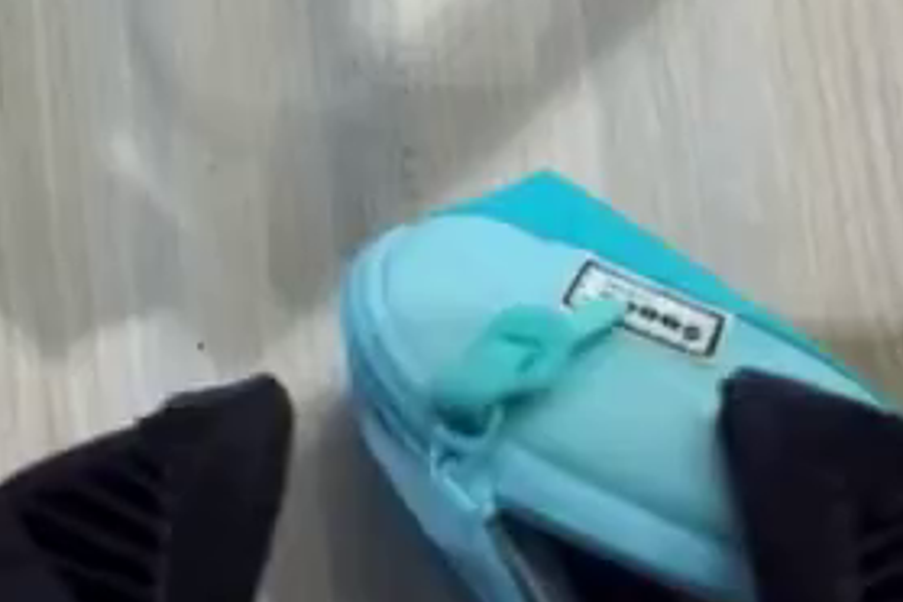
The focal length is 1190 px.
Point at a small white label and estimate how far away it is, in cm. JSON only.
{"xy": [665, 318], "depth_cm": 21.7}
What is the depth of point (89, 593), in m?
0.16
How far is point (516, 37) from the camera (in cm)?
29.1
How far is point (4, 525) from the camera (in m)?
0.16
